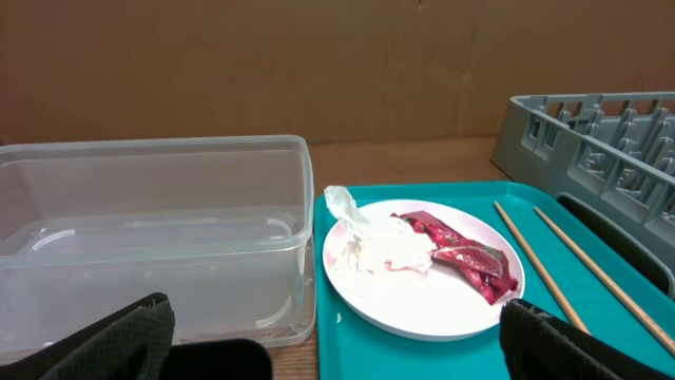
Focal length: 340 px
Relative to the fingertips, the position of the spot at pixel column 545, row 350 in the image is lower.
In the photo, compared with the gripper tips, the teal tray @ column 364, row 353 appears lower.
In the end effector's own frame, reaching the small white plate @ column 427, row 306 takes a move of 7.7 cm to the right, 14.8 cm down and 15.1 cm forward.
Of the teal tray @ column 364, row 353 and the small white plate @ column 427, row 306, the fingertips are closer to the teal tray.
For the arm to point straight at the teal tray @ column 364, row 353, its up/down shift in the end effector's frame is 15.5 cm down.
